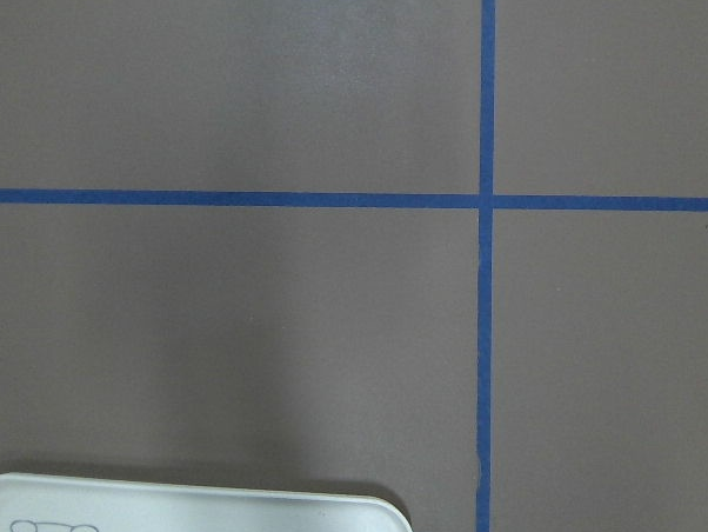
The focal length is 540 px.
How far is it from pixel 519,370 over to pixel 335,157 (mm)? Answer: 201
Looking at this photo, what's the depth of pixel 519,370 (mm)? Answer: 388
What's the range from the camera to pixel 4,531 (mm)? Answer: 372
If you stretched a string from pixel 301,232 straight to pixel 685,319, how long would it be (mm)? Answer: 285
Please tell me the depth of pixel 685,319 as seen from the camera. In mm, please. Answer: 392
